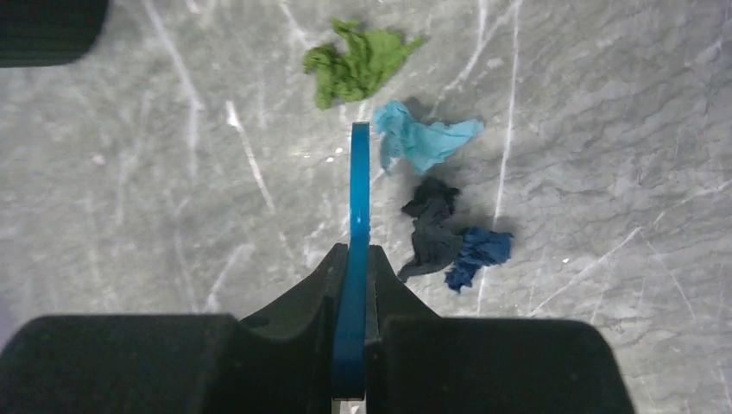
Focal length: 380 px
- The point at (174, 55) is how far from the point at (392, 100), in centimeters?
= 19.0
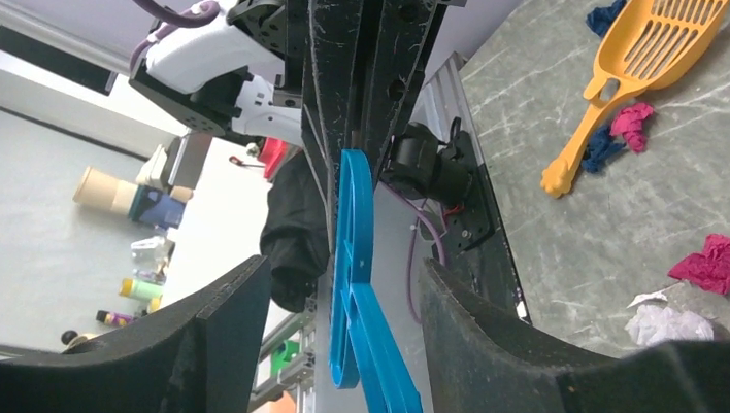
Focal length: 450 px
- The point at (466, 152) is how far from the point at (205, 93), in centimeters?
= 38.1
